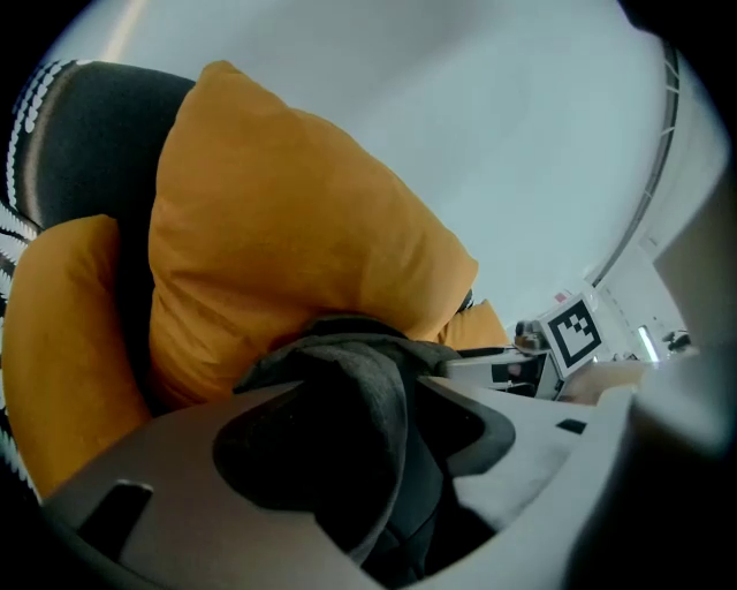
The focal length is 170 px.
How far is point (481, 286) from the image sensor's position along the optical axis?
0.595m

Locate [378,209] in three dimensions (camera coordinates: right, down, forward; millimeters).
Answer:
(9, -74, 142)

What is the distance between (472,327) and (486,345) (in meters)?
0.072

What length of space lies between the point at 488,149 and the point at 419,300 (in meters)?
0.324

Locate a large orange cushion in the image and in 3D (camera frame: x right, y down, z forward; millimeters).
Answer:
(288, 229), at (-57, -46, 115)

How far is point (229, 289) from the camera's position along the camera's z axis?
0.119 m

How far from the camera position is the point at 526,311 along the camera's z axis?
991 millimetres

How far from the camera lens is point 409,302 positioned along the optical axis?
0.225m

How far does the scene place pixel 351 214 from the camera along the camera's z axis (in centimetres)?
13.2

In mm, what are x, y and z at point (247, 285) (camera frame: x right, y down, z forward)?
(-97, -7, 123)

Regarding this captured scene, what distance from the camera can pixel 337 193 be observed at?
0.120m

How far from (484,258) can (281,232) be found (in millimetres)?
562

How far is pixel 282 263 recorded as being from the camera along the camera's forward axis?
125 millimetres

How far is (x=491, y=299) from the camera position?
0.692 meters

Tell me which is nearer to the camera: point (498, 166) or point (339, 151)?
point (339, 151)

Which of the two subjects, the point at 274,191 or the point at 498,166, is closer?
the point at 274,191

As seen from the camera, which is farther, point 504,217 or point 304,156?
point 504,217

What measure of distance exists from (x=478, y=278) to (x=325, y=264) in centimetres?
58.5
